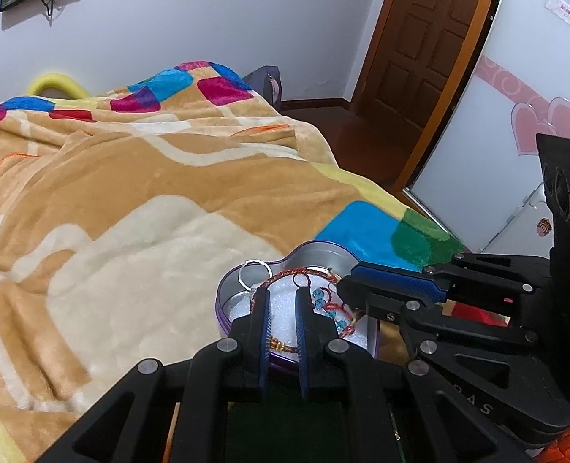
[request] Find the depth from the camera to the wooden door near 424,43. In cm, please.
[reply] 118.7 cm
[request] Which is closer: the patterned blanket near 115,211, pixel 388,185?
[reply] The patterned blanket near 115,211
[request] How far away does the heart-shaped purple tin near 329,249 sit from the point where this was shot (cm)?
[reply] 18.2 cm
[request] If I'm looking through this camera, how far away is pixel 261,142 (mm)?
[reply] 393 mm
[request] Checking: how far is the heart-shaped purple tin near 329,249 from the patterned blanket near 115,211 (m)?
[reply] 0.178 m
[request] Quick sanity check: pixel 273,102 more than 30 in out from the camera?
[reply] Yep
